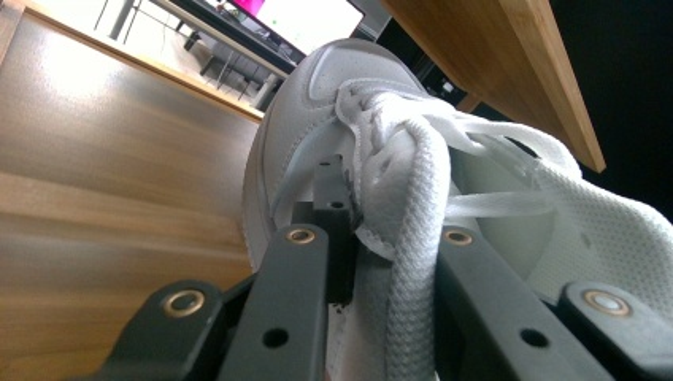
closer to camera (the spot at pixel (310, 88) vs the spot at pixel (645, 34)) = The spot at pixel (310, 88).
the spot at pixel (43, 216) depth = 326 mm.
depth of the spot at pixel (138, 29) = 1589 mm.
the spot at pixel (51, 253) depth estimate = 305 mm.
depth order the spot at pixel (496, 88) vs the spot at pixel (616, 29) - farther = The spot at pixel (616, 29).
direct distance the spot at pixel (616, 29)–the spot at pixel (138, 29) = 1845 mm.
